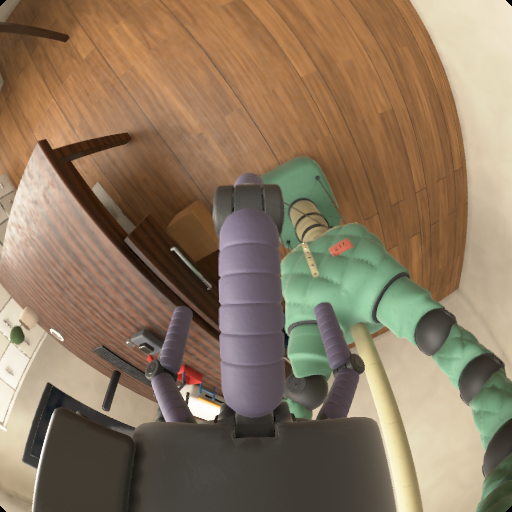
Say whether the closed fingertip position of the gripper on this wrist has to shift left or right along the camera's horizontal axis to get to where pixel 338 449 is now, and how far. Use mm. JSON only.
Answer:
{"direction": "right", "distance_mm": 19}

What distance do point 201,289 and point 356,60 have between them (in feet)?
5.36

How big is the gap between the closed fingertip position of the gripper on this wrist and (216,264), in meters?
1.57

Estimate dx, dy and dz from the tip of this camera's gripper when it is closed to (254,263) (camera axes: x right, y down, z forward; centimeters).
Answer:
(0.2, -1.3, -9.0)

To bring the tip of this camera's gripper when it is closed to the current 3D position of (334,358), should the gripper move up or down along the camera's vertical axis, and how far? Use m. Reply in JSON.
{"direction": "down", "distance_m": 0.045}

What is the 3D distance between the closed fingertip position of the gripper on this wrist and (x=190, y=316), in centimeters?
5.2

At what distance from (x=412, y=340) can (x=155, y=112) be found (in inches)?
63.30

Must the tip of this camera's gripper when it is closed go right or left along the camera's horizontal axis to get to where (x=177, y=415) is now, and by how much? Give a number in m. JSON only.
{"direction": "left", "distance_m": 0.033}

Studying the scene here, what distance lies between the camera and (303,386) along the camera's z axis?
0.43m

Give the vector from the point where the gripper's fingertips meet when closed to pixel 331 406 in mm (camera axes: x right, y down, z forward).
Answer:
(37, 55, -54)

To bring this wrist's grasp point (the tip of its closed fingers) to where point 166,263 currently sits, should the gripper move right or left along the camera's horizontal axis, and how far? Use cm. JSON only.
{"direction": "left", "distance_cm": 36.4}

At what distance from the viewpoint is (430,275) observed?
72.82 inches

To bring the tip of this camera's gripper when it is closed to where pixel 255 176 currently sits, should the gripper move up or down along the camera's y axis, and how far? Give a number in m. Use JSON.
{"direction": "up", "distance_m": 0.049}

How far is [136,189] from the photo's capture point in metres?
1.30

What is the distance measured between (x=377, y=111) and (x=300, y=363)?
4.895 feet

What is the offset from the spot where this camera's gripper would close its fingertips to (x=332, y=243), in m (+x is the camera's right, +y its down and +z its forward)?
(0.230, -0.051, 0.482)

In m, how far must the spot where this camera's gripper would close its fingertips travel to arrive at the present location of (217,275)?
1.64

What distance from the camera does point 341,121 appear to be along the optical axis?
1090mm

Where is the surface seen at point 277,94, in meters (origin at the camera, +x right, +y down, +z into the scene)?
(0.125, -0.940, 1.008)

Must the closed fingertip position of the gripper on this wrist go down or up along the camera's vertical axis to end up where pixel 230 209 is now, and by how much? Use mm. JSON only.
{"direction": "up", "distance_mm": 25}
